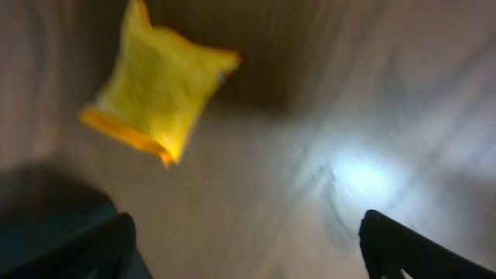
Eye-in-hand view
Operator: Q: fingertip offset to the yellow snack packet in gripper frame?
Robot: Left 4.1 centimetres, up 4.4 centimetres, forward 5.6 centimetres.
